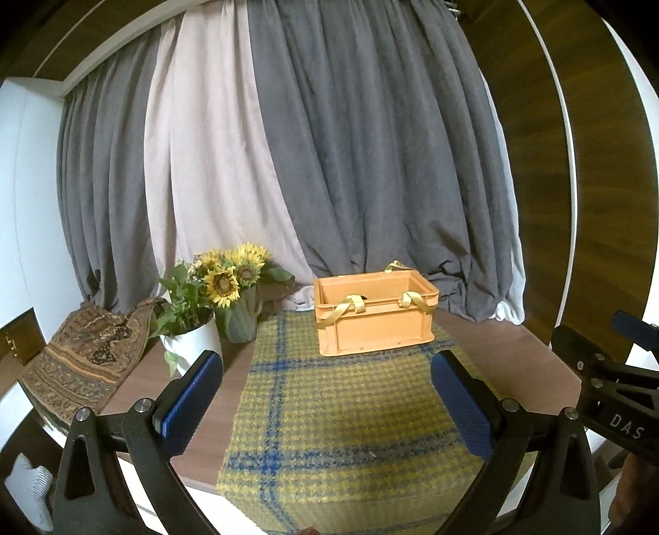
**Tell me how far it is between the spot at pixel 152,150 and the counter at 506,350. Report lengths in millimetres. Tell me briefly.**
Somewhere around 1198 millimetres.

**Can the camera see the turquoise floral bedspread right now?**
No.

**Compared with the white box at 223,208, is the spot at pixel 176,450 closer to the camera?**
No white box in view, so I can't say.

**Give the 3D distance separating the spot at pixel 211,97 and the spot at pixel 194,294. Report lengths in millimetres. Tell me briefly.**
It comes to 629 millimetres.

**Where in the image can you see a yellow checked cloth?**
350,419

